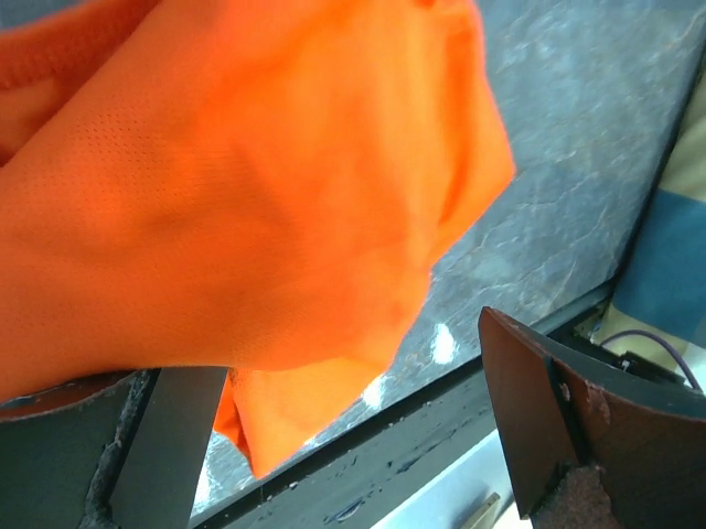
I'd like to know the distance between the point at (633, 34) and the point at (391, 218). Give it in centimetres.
32.7 cm
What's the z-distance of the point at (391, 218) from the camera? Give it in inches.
7.0 in
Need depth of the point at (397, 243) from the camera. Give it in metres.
0.183 m
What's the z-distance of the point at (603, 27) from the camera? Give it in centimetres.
31.9 cm
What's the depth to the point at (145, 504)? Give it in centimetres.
8.8 cm
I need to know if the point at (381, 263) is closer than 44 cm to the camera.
Yes
